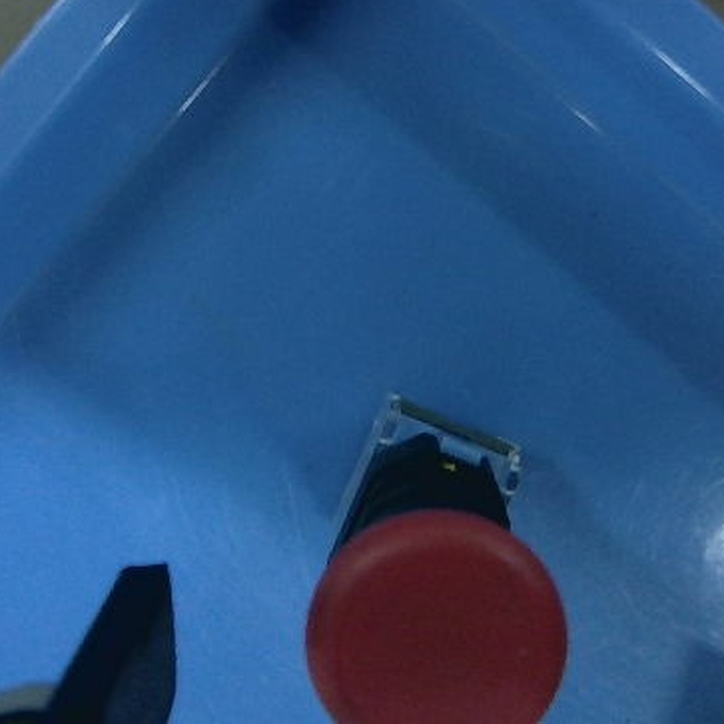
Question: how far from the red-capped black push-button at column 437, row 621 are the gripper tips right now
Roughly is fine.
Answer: 1 inch

